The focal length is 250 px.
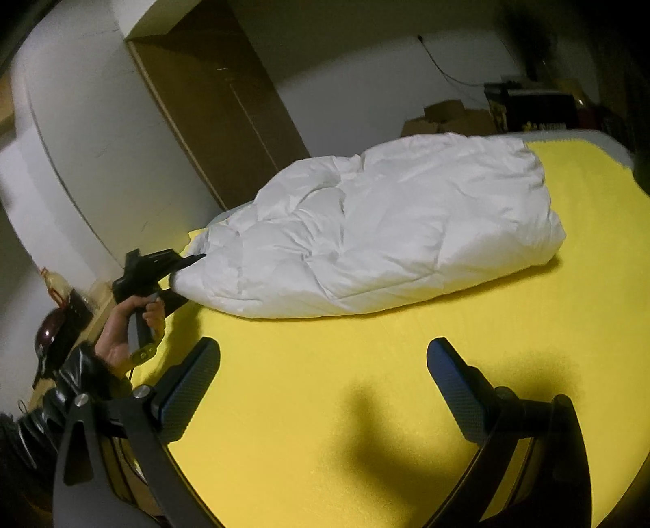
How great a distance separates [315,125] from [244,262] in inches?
75.89

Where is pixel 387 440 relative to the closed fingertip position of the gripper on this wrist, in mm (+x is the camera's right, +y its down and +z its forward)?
(49, 107, 43)

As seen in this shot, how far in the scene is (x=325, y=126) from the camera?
1.851 metres

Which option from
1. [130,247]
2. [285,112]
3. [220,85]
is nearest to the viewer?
[130,247]

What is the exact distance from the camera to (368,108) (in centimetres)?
164.0

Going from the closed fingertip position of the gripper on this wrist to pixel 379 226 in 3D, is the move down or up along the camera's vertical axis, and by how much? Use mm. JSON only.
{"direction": "up", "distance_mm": 83}

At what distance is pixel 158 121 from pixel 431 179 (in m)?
1.040

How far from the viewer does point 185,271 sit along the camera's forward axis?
40.0cm

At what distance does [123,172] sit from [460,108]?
1.795 m

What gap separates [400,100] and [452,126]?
66.6 cm

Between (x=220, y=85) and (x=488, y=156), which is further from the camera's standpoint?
(x=220, y=85)

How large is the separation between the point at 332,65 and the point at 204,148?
3.982ft

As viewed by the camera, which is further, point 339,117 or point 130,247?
point 339,117

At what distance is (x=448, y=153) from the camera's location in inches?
12.65

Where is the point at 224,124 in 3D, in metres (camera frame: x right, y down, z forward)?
(-0.546, -0.766, 1.095)

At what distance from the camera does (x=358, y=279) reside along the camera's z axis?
0.785 ft

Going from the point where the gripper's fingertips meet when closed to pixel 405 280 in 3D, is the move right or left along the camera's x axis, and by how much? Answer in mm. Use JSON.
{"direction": "right", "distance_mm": 72}

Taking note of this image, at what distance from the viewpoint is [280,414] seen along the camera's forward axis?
0.745ft

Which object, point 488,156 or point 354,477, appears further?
point 488,156

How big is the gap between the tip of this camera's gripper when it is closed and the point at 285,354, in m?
0.175

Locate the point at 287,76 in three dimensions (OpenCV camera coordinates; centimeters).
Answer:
(-31.7, -152.2, 154.1)

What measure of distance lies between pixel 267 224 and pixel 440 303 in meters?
0.280

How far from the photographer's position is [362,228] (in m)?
0.278

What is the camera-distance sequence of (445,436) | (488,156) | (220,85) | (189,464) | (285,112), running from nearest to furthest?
(445,436) < (189,464) < (488,156) < (220,85) < (285,112)

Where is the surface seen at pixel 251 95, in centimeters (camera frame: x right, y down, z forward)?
(-50.2, -115.0, 132.2)

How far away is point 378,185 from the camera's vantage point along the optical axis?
13.43 inches

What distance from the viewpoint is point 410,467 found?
0.145 metres
